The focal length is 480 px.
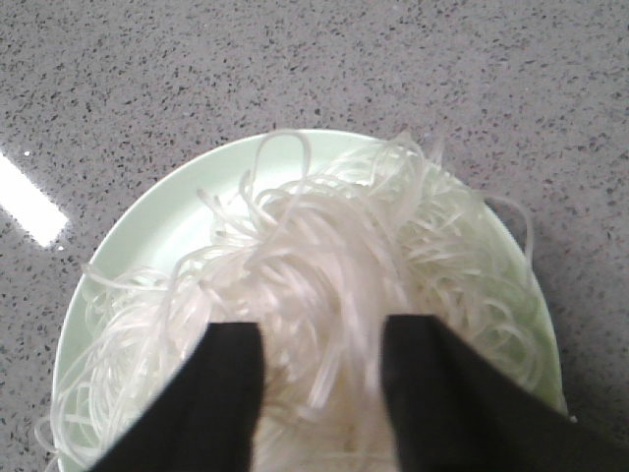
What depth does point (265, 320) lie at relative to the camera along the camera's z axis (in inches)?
5.18

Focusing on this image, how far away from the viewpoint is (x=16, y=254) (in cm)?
23.6

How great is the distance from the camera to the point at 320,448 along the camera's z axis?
4.79 inches

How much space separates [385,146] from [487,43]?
0.264 ft

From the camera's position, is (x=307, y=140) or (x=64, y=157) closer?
(x=307, y=140)

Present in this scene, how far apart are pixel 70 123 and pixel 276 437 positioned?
0.677 ft

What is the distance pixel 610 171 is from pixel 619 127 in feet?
0.069

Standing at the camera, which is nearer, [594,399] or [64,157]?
[594,399]

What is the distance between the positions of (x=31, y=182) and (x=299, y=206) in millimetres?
165

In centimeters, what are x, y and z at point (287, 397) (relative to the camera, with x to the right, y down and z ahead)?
(-0.6, 4.4, 12.3)

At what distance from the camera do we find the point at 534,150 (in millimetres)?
206

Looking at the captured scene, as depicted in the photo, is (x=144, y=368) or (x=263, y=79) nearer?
(x=144, y=368)

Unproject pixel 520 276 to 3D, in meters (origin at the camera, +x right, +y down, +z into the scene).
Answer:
(0.072, 0.018, 0.169)

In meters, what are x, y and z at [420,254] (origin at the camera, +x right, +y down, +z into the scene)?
(0.036, 0.010, 0.160)

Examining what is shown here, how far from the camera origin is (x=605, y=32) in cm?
21.8

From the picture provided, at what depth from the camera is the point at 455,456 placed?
0.072 m

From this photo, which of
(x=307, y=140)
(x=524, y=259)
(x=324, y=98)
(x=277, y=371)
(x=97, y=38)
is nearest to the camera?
(x=277, y=371)

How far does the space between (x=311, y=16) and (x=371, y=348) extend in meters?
0.188

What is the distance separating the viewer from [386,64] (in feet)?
0.760

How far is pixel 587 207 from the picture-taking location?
0.194 meters

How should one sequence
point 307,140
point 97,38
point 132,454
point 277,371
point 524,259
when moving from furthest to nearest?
point 97,38 → point 307,140 → point 524,259 → point 277,371 → point 132,454

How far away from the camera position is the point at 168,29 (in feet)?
0.864

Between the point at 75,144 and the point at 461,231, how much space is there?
19.6 cm
